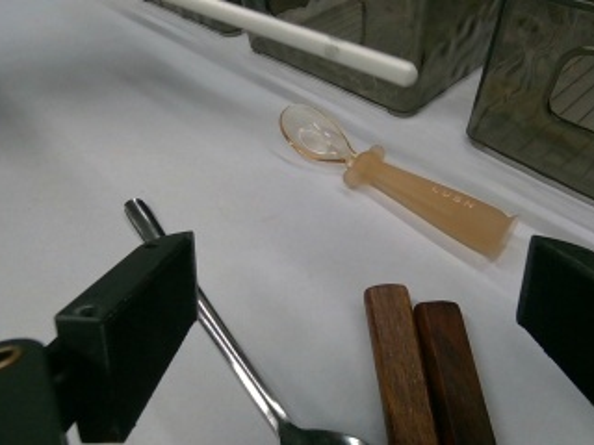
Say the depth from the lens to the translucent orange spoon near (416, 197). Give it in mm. Approximately 177 mm.
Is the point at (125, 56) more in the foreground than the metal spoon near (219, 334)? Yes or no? No.
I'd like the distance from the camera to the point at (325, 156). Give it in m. Approximately 0.213 m.
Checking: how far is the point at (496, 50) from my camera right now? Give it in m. Approximately 0.170 m.
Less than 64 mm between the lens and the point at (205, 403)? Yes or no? No.
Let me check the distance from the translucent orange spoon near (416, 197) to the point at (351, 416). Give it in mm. Approximately 95 mm.
